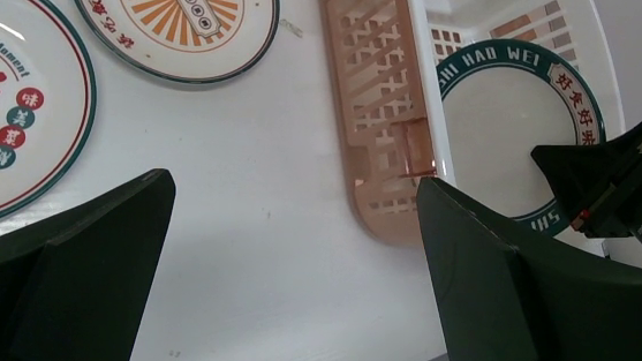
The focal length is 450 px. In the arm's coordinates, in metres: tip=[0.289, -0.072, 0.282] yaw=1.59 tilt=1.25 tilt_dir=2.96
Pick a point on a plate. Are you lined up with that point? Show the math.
Plate: pixel (17, 72)
Going straight down, the gripper lands at: (130, 235)
Offset right in the picture ~ -0.100 m
Offset up in the picture ~ 0.117 m
Picture right, in the arm's axes = (cos(yaw), sin(yaw)) = (cos(1.59), sin(1.59)) = (-0.019, 1.000)
Picture up, in the arm's axes = (-sin(yaw), cos(yaw)) = (-1.000, -0.019)
Move = offset right * picture right + offset up * picture up = -0.100 * (-0.019, 1.000) + 0.117 * (-1.000, -0.019) = (-0.115, -0.102) m
Goal = tip + move = (0.289, -0.072) + (-0.115, -0.102) = (0.174, -0.174) m
Length of the move = sqrt((-0.115)**2 + (-0.102)**2) = 0.154 m
Lined up (within 0.02 m)? 0.154 >= 0.02, so no
